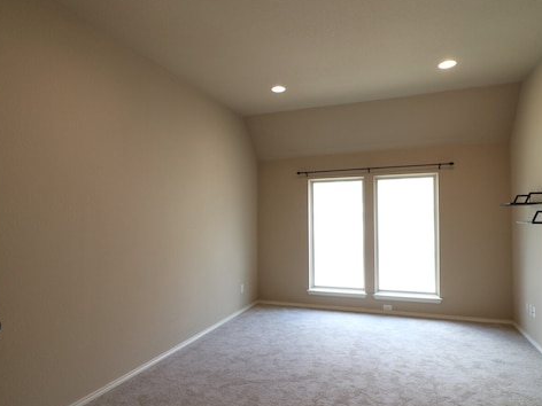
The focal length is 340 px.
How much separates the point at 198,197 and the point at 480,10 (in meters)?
3.01

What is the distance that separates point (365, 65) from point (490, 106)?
1.81 metres

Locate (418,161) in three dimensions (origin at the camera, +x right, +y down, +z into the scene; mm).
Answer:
(2024, -566, 4609)

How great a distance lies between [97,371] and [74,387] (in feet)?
0.65

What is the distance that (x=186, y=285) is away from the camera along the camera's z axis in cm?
360

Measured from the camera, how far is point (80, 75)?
255 cm

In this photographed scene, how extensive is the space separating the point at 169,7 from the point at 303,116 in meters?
2.57

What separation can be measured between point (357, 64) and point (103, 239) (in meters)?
2.75

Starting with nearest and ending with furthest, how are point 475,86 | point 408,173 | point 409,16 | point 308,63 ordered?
point 409,16
point 308,63
point 475,86
point 408,173

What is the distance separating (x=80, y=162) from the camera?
250cm

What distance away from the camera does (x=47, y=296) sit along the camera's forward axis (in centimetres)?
222

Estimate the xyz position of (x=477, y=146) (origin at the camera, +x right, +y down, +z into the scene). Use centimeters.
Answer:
(267, -73, 435)

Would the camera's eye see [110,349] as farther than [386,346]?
No

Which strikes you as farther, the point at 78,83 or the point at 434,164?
the point at 434,164

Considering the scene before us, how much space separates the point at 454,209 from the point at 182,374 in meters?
3.82

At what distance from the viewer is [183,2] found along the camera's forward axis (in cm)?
236

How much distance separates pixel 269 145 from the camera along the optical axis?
5.18 meters

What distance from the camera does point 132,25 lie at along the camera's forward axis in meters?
2.65

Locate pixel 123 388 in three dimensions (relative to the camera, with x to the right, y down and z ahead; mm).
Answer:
(-1164, 1469, 2630)

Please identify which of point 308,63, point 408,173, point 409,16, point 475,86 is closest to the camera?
point 409,16

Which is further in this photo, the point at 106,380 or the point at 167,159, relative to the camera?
the point at 167,159

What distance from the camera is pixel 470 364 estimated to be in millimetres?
2945

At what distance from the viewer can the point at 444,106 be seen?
162 inches
